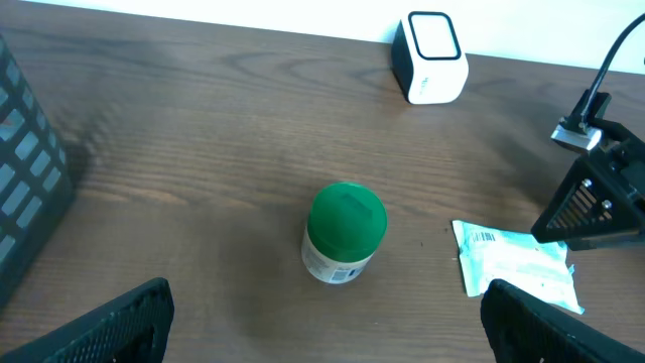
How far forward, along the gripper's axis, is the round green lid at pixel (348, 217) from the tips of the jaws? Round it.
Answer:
Still 16 centimetres.
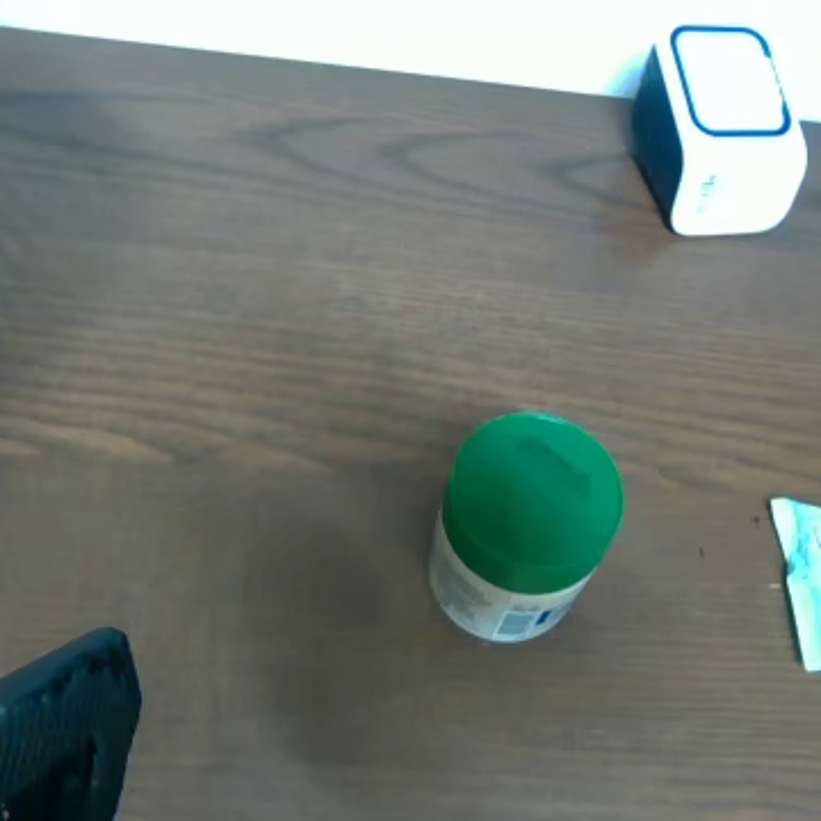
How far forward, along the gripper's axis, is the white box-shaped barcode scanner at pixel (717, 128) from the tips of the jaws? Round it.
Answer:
Still 42 centimetres.
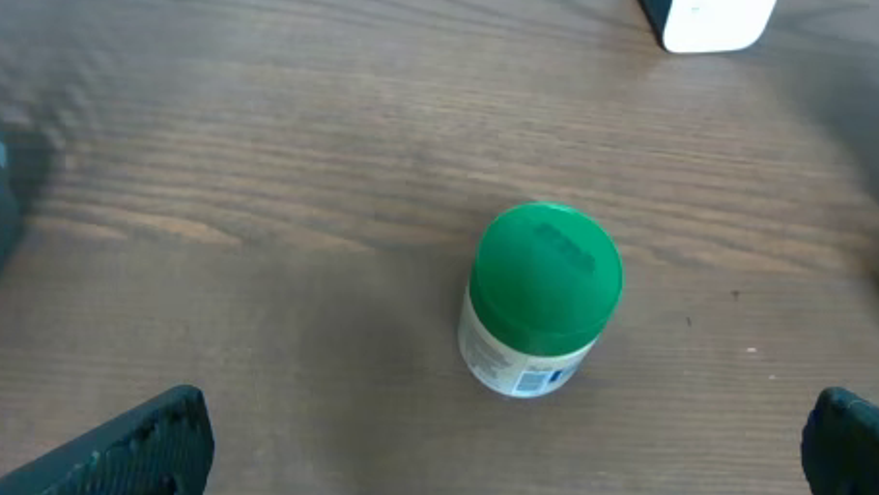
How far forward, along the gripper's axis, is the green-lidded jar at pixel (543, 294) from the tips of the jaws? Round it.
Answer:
Still 15 centimetres.
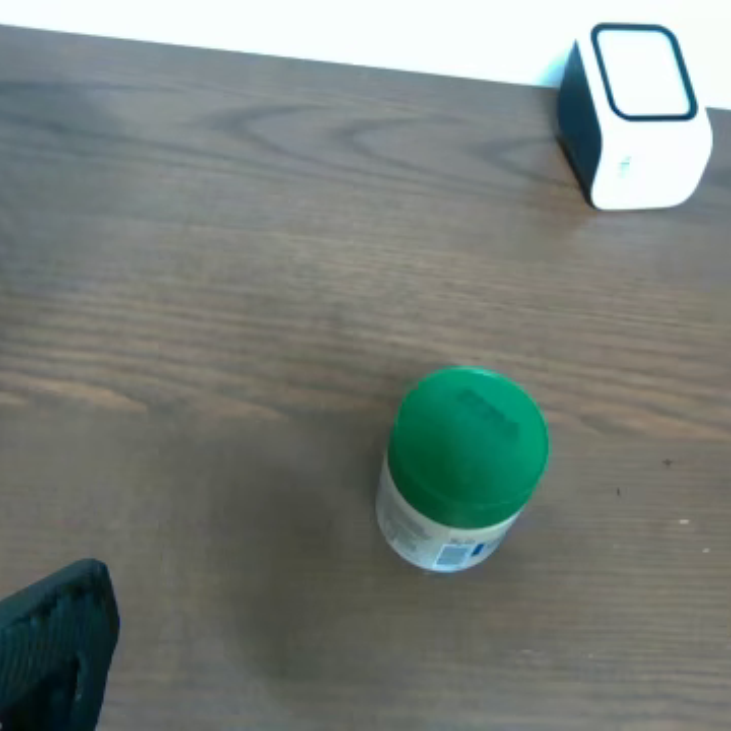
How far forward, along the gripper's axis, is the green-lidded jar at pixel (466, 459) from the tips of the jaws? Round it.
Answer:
Still 15 centimetres.
